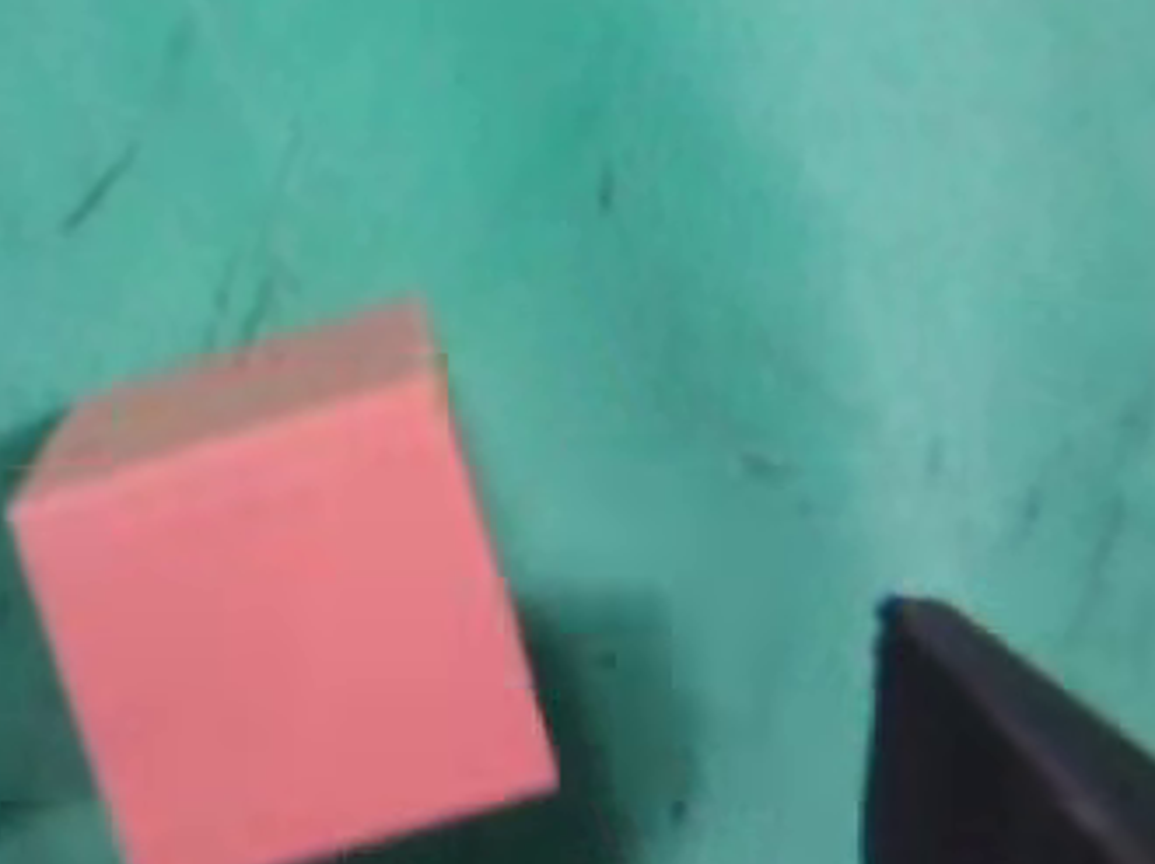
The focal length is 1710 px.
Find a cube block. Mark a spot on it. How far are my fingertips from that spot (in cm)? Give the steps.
Where the fingertips would meet: at (327, 594), depth ≈ 12.1 cm
Cube block: at (288, 610), depth ≈ 11.3 cm
Ahead = object depth - fingertip depth = 11.3 - 12.1 = -0.8 cm
Right of the fingertips ≈ -0.2 cm
Down from the fingertips ≈ -0.1 cm
Distance = √(ahead² + right² + down²) = √((-0.8)² + (-0.2)² + (-0.1)²) = 0.8 cm
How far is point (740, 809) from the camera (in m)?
0.100
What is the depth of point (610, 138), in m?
0.139
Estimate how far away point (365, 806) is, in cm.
11.4
